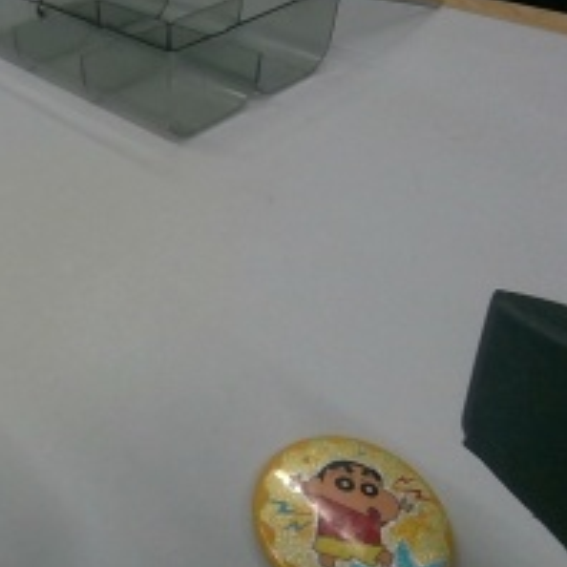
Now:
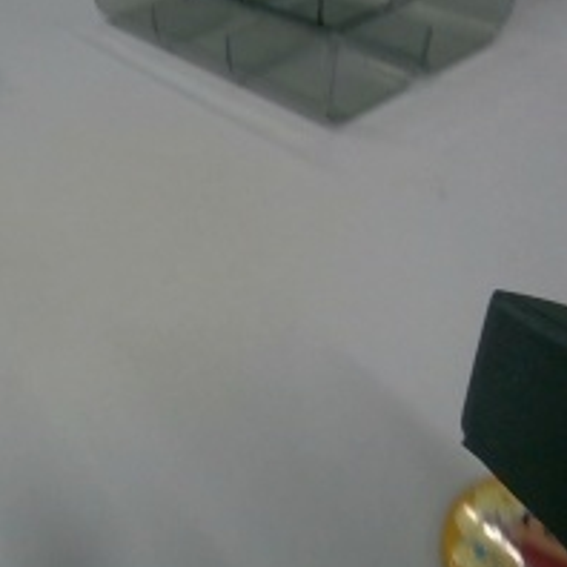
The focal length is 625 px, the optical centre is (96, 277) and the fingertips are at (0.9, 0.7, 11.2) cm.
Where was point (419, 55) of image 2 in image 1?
[253, 79]
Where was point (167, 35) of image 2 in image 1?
[28, 57]
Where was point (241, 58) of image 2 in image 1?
[97, 79]
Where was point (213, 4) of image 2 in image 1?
[70, 27]
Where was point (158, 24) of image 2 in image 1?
[20, 45]
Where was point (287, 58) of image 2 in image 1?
[140, 80]
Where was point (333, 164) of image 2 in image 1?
[181, 176]
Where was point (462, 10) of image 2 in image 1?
[288, 41]
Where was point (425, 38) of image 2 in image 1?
[257, 64]
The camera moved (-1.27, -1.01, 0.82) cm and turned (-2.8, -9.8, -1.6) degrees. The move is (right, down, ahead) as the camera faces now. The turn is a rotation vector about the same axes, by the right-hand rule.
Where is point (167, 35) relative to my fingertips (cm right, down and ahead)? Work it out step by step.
Match in image 1: (28, 57)
Lens distortion: small
Without the rotation = (28, 57) rotated by (2.8, 9.8, 1.6) degrees = (142, 22)
Shift in x = 142 - 167 = -25 px
Pixels from centre = 142 - 96 = 46 px
Depth = (focal length * move right - pixels from centre * move ahead) / shift = (625 * (-1.27) - 46 * 0.82) / (-25) = (-793.75 - 37.72) / (-25) = -831.47 / (-25) = 33.3 cm
Right of the camera = (x - centre x) * depth / focal length = (167 - 96) * 33.3 / 625 = 3.8 cm
Down from the camera = (y - centre y) * depth / focal length = (35 - 277) * 33.3 / 625 = -12.9 cm
From the fingertips = (right, down, depth) - fingertips = (3.8, -12.9, 33.3) - (0.9, 0.7, 11.2) = (2.9, -13.6, 22.1) cm
Between the fingers? no
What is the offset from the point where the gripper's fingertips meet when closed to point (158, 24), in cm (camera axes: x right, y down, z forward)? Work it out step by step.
Match in image 1: (20, 45)
Lens distortion: small
Without the rotation = (20, 45) rotated by (2.8, 9.8, 1.6) degrees = (134, 10)
Shift in x = 134 - 158 = -24 px
Pixels from centre = 134 - 96 = 38 px
Depth = (focal length * move right - pixels from centre * move ahead) / shift = (625 * (-1.27) - 38 * 0.82) / (-24) = (-793.75 - 31.16) / (-24) = -824.91 / (-24) = 34.4 cm
Right of the camera = (x - centre x) * depth / focal length = (158 - 96) * 34.4 / 625 = 3.4 cm
Down from the camera = (y - centre y) * depth / focal length = (24 - 277) * 34.4 / 625 = -13.9 cm
From the fingertips = (right, down, depth) - fingertips = (3.4, -13.9, 34.4) - (0.9, 0.7, 11.2) = (2.5, -14.6, 23.2) cm
Between the fingers? no
